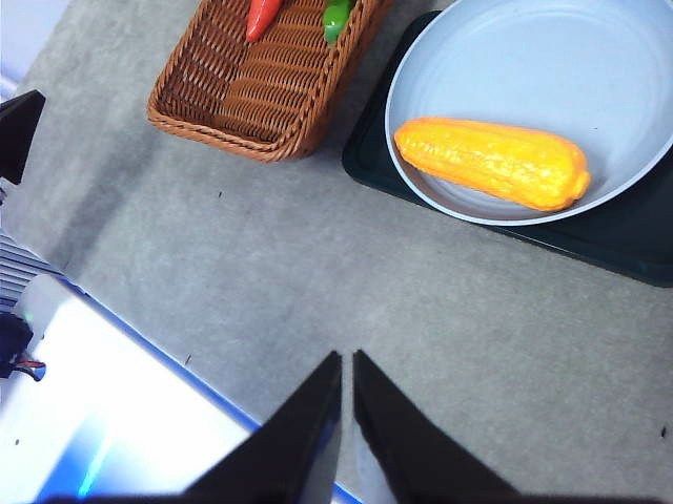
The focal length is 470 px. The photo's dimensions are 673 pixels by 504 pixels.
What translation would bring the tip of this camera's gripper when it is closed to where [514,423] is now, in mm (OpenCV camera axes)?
(102, 76, 166)

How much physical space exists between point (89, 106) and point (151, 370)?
0.38 meters

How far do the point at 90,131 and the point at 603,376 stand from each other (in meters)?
0.60

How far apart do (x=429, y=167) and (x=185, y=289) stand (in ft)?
0.82

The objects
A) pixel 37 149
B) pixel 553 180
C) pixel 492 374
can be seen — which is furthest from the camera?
pixel 37 149

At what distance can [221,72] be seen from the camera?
488mm

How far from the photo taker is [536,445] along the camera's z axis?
28.0cm

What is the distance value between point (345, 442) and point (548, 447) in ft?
0.43

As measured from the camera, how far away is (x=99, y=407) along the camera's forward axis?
432 millimetres

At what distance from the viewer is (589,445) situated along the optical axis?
269mm

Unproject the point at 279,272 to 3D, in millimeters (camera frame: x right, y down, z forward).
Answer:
(-56, 19, 400)

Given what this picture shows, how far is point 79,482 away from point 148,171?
1.009 feet

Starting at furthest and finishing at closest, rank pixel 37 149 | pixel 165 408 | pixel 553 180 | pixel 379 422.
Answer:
pixel 37 149, pixel 165 408, pixel 553 180, pixel 379 422

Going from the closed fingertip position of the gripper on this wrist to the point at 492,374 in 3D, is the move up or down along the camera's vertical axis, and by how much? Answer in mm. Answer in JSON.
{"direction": "down", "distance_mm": 49}

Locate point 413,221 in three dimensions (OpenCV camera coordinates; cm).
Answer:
(5.3, -2.3, 36.1)

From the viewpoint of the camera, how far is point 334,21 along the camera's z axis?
1.342 feet

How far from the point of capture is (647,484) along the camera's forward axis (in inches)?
9.93

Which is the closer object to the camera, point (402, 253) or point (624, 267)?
point (624, 267)

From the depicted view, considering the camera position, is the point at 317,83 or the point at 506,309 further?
the point at 317,83

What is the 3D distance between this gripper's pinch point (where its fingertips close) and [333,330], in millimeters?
240

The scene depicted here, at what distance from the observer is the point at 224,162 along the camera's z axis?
0.47 meters

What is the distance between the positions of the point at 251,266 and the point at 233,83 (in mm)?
205

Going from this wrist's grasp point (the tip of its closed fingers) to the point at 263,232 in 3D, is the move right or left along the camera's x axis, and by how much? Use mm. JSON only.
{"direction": "left", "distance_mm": 73}

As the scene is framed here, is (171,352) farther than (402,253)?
Yes

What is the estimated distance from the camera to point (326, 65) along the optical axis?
369 millimetres

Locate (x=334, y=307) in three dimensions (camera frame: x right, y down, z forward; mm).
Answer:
(-8, 44, 367)

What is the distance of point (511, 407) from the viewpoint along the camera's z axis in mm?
292
